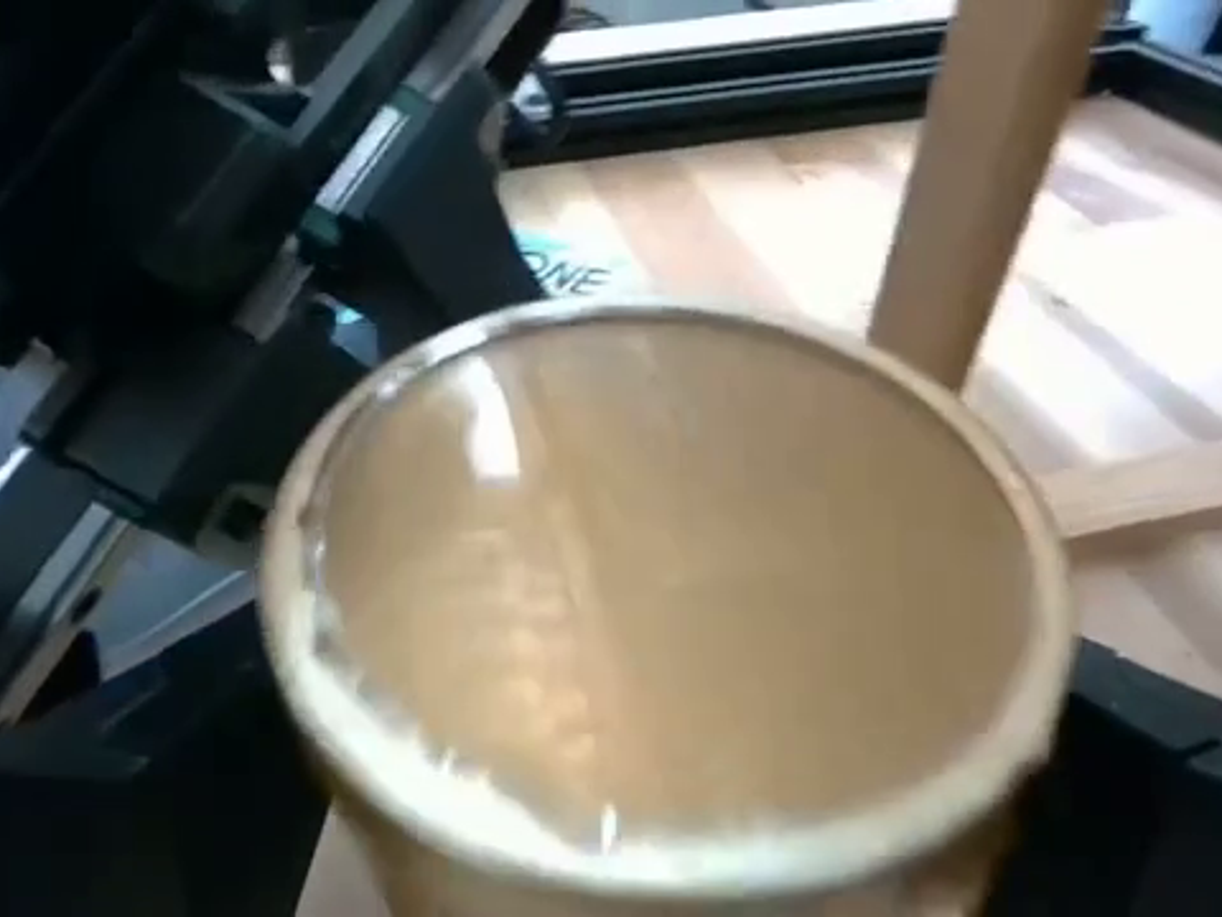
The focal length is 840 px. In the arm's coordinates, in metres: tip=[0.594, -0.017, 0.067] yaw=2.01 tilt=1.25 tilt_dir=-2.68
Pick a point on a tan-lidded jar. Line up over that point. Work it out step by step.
Tan-lidded jar: pixel (668, 602)
Going straight down, the gripper lands at: (618, 599)
Gap right in the image: about 0.002 m
Gap up in the image: about -0.025 m
Image right, in the arm's axes = (cos(yaw), sin(yaw)) = (cos(2.01), sin(2.01)) = (-0.425, 0.905)
Image up, in the arm's axes = (-sin(yaw), cos(yaw)) = (-0.905, -0.425)
Move = gap right * image right + gap up * image up = 0.002 * (-0.425, 0.905) + (-0.025) * (-0.905, -0.425) = (0.022, 0.012) m
Target = tip + move = (0.594, -0.017) + (0.022, 0.012) = (0.616, -0.005) m
Distance to move = sqrt(0.022^2 + 0.012^2) = 0.025 m
Already lined up (within 0.02 m)? 0.025 >= 0.02, so no
